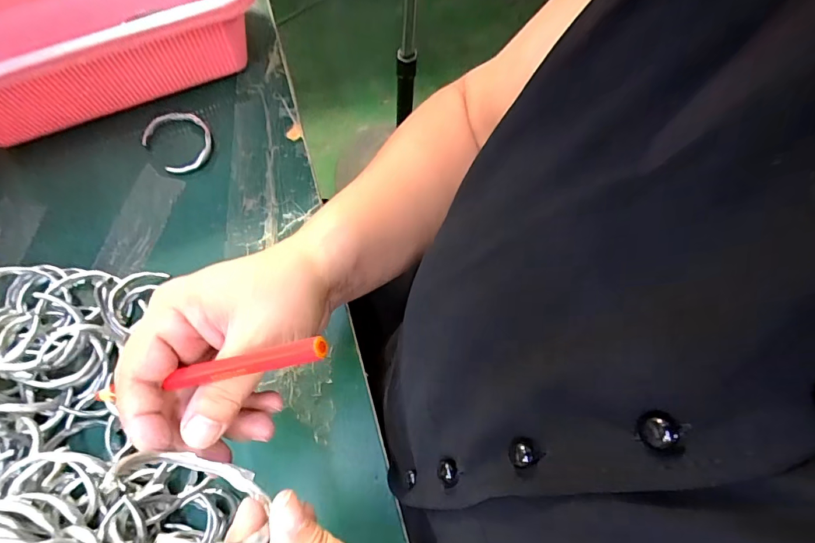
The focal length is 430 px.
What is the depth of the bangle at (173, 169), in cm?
39.4
